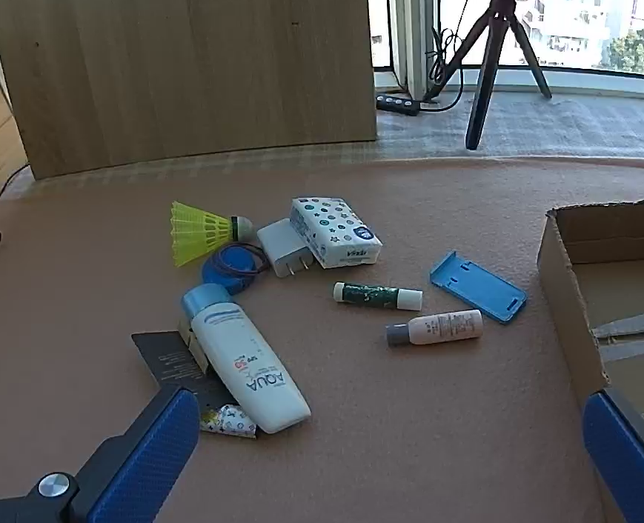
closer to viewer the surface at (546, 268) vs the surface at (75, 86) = the surface at (546, 268)
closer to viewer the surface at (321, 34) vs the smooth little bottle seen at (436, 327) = the smooth little bottle seen at (436, 327)
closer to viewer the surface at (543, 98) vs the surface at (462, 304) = the surface at (462, 304)
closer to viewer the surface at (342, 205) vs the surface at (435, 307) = the surface at (435, 307)
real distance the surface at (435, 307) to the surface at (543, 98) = 41 centimeters
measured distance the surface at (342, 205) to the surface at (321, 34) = 21 centimeters
